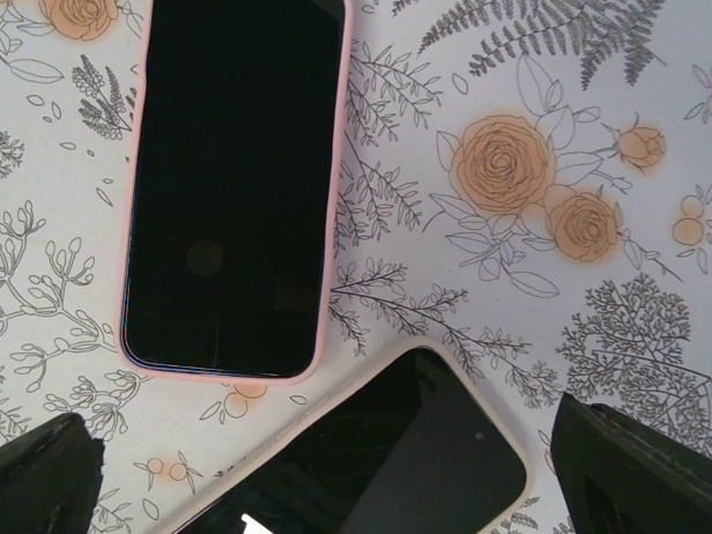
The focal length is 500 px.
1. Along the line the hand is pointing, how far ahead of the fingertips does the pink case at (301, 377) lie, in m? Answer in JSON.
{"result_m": 0.072}
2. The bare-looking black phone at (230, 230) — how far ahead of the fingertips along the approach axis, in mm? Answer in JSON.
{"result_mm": 95}
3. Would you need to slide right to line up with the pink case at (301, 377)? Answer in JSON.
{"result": false}
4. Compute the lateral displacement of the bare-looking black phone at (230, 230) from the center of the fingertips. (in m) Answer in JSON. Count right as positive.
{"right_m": -0.039}
